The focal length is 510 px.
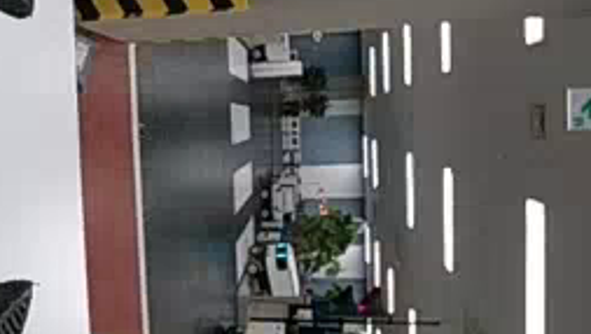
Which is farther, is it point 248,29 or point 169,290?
point 169,290

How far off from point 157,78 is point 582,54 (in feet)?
8.97

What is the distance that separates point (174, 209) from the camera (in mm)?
3925

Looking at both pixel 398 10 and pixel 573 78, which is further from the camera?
pixel 573 78

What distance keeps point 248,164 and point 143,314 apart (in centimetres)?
490.8

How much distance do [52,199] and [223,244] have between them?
5.50m

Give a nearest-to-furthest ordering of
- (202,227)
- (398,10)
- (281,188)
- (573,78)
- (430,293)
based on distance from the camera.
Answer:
(398,10) → (573,78) → (202,227) → (430,293) → (281,188)

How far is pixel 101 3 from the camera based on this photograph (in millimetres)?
1987

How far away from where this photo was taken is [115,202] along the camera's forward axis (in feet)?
9.29

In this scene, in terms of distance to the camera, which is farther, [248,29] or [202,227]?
[202,227]

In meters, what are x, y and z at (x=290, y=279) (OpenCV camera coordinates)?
(-0.091, 1.552, 7.122)

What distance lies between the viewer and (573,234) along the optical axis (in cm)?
349.5

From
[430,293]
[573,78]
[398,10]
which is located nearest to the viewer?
[398,10]

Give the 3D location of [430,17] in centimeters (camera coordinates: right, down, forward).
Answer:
(64.4, -72.3, 250.1)

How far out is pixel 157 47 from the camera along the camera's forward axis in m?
3.51

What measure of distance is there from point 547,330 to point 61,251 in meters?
4.14

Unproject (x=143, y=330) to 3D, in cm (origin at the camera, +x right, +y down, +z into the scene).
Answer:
(-98.1, 105.2, 319.4)

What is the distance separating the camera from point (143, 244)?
3.23m

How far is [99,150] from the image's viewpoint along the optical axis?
2.61m

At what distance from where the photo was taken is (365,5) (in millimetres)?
2176

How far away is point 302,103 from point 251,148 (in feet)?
11.78

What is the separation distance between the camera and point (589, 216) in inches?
129.02

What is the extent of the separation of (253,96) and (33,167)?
341.67 inches
